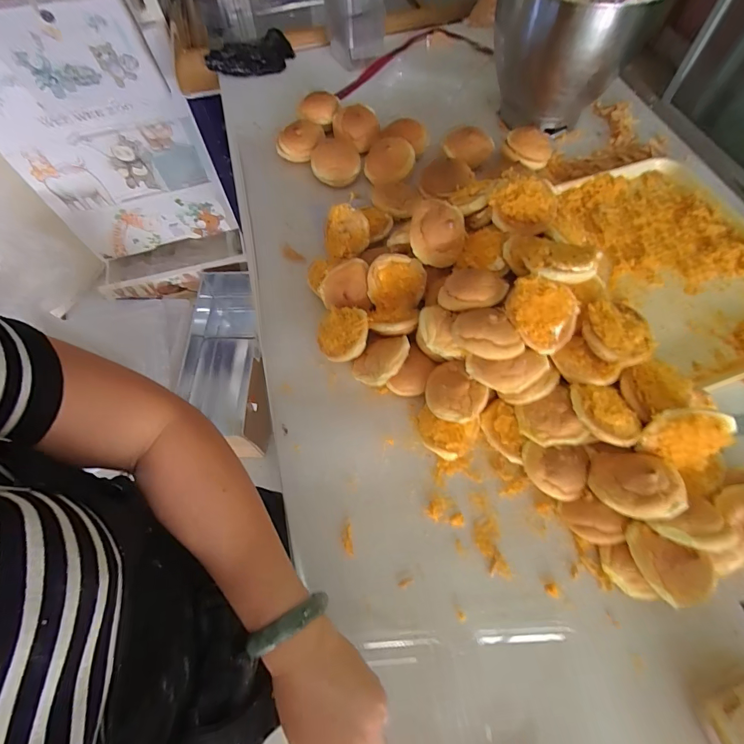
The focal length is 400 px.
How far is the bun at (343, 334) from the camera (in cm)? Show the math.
Edges: (343, 306), (343, 362)
Actual size ~ 7.4 cm
Size in the image = 362 - 306 = 56 px
Distance = focal length * actual size / size in the image = 400 * 7.4 / 56 = 52.9 cm
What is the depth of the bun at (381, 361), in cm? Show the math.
Edges: (404, 335), (363, 383)
Actual size ~ 8.1 cm
Size in the image = sqrt((404 - 363)**2 + (383 - 335)**2) = 63 px
Distance = focal length * actual size / size in the image = 400 * 8.1 / 63 = 51.4 cm
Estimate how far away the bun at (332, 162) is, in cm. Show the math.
Edges: (310, 163), (362, 163)
Actual size ~ 9.0 cm
Size in the image = 362 - 310 = 52 px
Distance = focal length * actual size / size in the image = 400 * 9.0 / 52 = 69.2 cm
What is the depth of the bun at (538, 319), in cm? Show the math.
Edges: (543, 277), (543, 355)
Actual size ~ 8.7 cm
Size in the image = 355 - 277 = 78 px
Distance = focal length * actual size / size in the image = 400 * 8.7 / 78 = 44.6 cm
